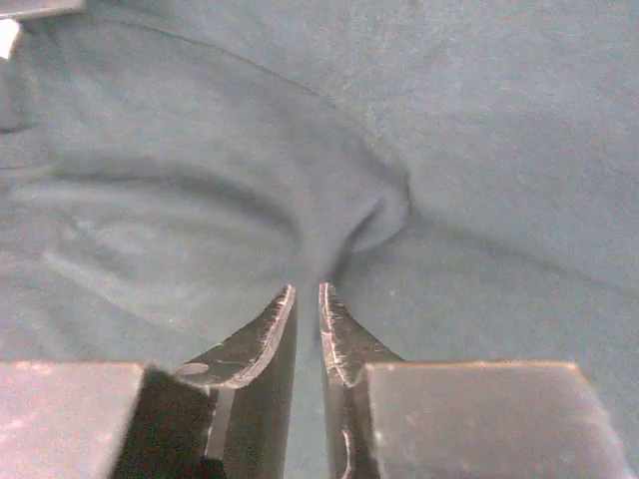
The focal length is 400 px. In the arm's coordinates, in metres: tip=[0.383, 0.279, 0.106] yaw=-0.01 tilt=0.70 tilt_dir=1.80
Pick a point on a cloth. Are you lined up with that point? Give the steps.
Cloth: pixel (429, 157)
Going straight down, the gripper lands at: (337, 252)
Gap right in the image ≈ 0.047 m
Gap up in the image ≈ 0.050 m
Image right, in the arm's axes = (cos(yaw), sin(yaw)) = (cos(-0.01), sin(-0.01)) = (1.000, -0.010)
Image up, in the arm's axes = (-sin(yaw), cos(yaw)) = (0.010, 1.000)
Move = gap right · image right + gap up · image up = 0.047 · (1.000, -0.010) + 0.050 · (0.010, 1.000) = (0.048, 0.050) m
Target = tip + move = (0.383, 0.279) + (0.048, 0.050) = (0.431, 0.329) m
Length of the move = √(0.048² + 0.050²) = 0.069 m
Lined up (within 0.02 m)? 0.069 ≥ 0.02, so no
